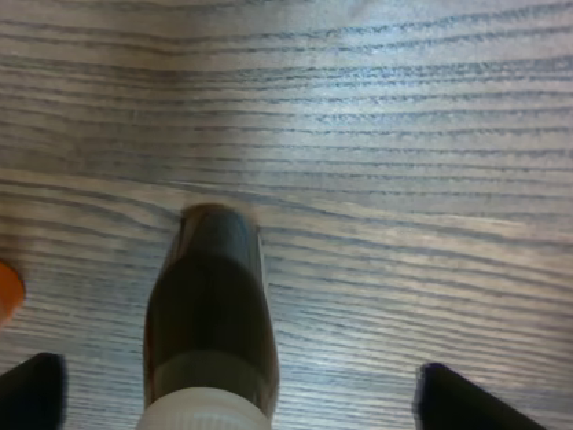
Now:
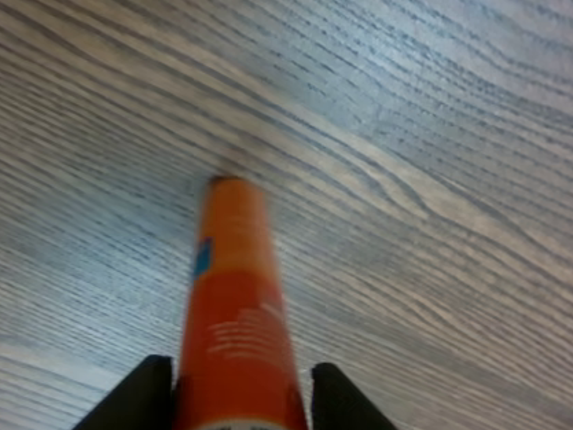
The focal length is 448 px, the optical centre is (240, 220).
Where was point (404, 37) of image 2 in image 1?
[57, 64]
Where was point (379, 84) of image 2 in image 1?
[62, 117]
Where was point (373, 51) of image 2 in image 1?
[37, 89]
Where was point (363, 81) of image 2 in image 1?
[45, 121]
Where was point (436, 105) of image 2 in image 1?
[129, 114]
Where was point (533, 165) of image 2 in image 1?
[272, 134]
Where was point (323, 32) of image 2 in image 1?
out of view
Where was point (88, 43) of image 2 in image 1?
out of view
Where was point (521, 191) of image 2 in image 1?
[277, 166]
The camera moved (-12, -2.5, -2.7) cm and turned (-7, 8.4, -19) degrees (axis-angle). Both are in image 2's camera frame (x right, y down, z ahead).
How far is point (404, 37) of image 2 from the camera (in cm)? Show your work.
Same point in image 1: (57, 64)
Lens distortion: small
Corrected for the turn = (57, 64) rotated by (7, -8.4, 19) degrees = (42, -84)
Shift in x = 42 − 404 = -362 px
Pixels from centre = 42 − 240 = -198 px
Depth = (focal length × move right − pixels from centre × move ahead) / shift = (448 × (-12) − (-198) × (-2.7)) / (-362) = (-5376 − 534.6) / (-362) = -5910.6 / (-362) = 16.3 cm
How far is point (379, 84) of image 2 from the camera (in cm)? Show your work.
Same point in image 1: (62, 117)
Lens distortion: small
Corrected for the turn = (62, 117) rotated by (7, -8.4, 19) degrees = (31, -22)
Shift in x = 31 − 379 = -348 px
Pixels from centre = 31 − 240 = -209 px
Depth = (focal length × move right − pixels from centre × move ahead) / shift = (448 × (-12) − (-209) × (-2.7)) / (-348) = (-5376 − 564.3) / (-348) = -5940.3 / (-348) = 17.1 cm
